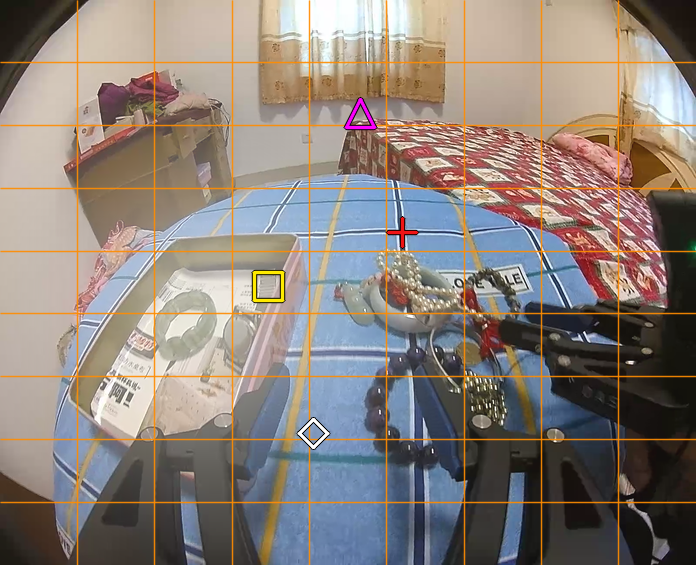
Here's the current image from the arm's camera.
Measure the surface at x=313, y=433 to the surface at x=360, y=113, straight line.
~2311 mm

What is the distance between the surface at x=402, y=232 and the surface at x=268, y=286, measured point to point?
~158 mm

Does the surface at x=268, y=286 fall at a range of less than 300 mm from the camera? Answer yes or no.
yes

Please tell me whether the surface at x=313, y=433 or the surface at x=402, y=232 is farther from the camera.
the surface at x=402, y=232

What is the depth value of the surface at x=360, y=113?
~1809 mm

